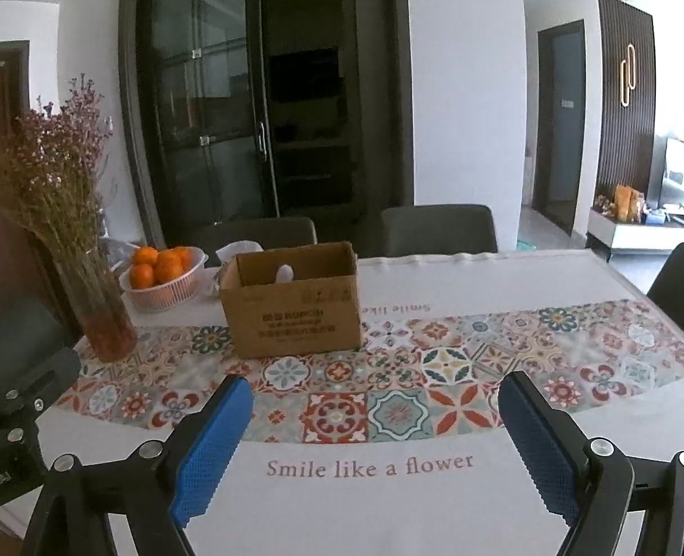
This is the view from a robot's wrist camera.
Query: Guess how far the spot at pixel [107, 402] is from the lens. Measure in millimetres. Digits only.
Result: 526
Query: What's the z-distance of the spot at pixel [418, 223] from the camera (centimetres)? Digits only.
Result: 99.4
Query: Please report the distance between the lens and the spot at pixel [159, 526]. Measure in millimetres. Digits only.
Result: 51
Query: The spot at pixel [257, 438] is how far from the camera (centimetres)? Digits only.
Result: 46.4
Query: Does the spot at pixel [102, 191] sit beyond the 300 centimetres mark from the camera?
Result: no
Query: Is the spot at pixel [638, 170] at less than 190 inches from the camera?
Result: yes
